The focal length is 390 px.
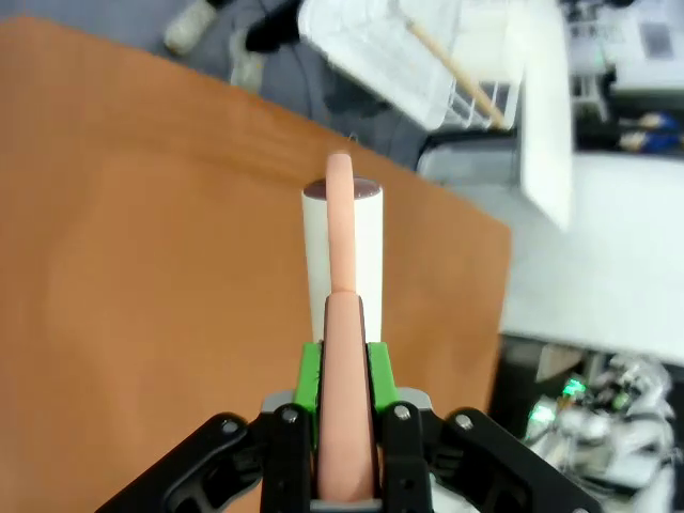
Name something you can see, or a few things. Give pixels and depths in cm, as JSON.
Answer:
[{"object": "roller", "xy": [342, 246], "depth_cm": 15.2}, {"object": "table", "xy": [161, 268], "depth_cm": 38.5}]

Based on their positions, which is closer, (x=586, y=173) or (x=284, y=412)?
(x=284, y=412)

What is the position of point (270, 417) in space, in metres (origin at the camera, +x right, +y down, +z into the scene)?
(-0.020, 0.043, 0.101)

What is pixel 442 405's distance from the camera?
0.826 metres

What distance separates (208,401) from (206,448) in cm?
38.9

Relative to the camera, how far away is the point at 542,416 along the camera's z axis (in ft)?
5.547

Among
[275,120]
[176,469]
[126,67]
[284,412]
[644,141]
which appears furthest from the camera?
[644,141]

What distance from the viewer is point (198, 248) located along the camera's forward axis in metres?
0.414

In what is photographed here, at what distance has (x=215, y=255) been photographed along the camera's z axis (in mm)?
429

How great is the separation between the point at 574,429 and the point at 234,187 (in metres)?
1.949

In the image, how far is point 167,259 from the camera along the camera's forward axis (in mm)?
389

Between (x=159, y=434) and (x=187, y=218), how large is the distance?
9.95 inches

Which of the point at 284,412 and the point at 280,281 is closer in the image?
the point at 284,412

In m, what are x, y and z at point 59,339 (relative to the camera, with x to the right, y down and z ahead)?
(-0.280, 0.077, 0.309)

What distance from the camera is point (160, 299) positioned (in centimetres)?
38.6

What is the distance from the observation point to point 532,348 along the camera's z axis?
5.742 ft

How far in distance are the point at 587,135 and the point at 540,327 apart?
6.747 ft

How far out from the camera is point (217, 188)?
0.424 metres
